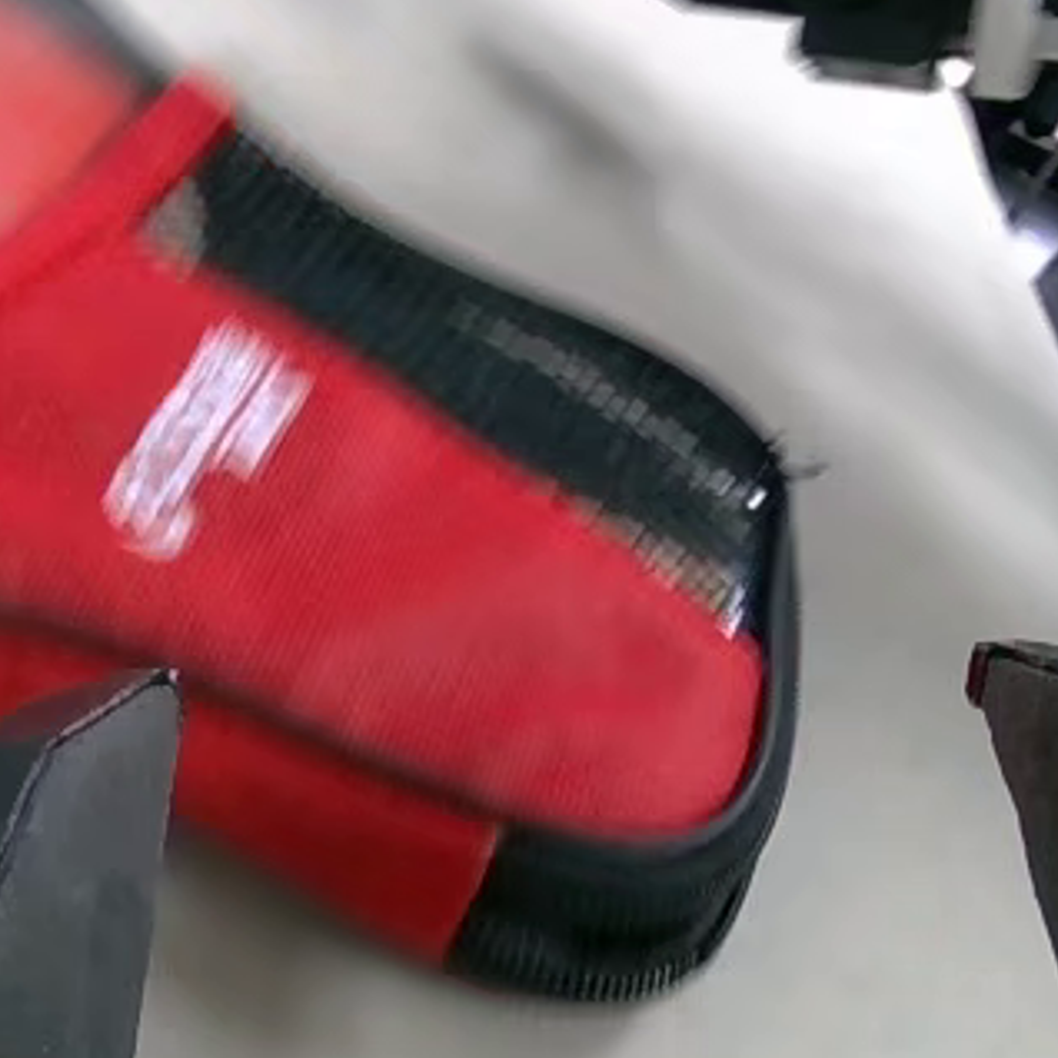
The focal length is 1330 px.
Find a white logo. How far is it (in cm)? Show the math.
Location: (237, 390)
Endpoints: (155, 415), (249, 478)
Span in the image = √((249 - 155)² + (478 - 415)²) = 113 px
Physical span ≈ 1.4 cm
Distance = focal length · physical span / span in the image = 1330 · 1.4 / 113 = 16.5 cm
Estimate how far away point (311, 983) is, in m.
0.132
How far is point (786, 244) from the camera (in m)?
0.340
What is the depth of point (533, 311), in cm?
22.1
